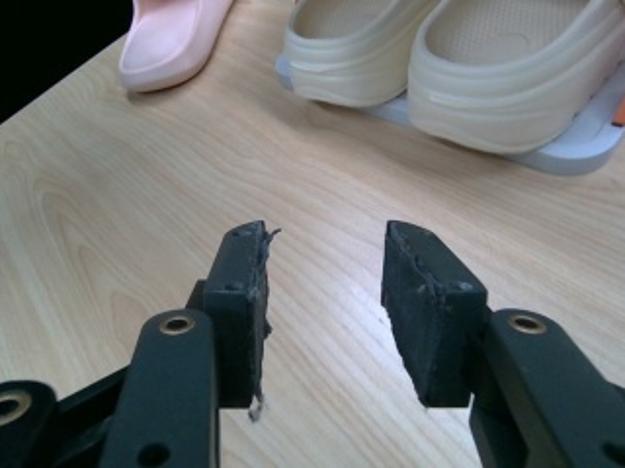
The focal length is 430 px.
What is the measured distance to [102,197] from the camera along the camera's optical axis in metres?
0.323

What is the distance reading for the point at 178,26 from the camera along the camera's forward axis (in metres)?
0.390

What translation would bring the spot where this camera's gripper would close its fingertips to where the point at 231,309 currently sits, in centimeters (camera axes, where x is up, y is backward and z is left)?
(-0.7, 4.0, 1.7)

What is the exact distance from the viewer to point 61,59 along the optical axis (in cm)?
57.4

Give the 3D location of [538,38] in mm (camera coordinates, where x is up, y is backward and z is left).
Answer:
(101, -222, -115)

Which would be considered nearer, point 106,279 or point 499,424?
point 499,424

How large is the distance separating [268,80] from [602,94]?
23.1 centimetres

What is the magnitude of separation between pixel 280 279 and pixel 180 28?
284 mm

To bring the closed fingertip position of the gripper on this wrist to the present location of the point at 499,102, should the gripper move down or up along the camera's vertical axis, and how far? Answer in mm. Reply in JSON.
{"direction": "up", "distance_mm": 68}

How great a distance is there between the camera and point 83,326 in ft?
0.839

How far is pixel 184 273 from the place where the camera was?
25.8 centimetres

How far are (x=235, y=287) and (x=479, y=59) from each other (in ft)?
0.707

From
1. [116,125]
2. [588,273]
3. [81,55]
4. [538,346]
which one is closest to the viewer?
[538,346]

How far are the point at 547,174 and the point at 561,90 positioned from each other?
46 millimetres

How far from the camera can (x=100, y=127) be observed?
0.383 metres

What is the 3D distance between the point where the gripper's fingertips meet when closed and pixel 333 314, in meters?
0.111

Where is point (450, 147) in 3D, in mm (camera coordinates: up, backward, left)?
(52, -260, -83)

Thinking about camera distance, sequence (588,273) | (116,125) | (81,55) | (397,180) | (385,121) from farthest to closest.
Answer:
1. (81,55)
2. (116,125)
3. (385,121)
4. (397,180)
5. (588,273)

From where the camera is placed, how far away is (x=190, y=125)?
13.59 inches

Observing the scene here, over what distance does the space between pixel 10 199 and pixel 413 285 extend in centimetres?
39.5

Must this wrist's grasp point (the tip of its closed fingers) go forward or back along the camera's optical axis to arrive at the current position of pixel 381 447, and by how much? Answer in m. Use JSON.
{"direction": "forward", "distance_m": 0.065}

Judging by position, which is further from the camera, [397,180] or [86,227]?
[86,227]

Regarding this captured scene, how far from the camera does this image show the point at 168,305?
0.812ft

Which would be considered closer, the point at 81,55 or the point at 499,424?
the point at 499,424

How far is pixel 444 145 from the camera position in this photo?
0.262m

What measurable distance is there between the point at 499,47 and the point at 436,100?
0.054m

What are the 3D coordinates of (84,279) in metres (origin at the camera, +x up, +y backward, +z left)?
(-0.031, -0.278, 0.153)
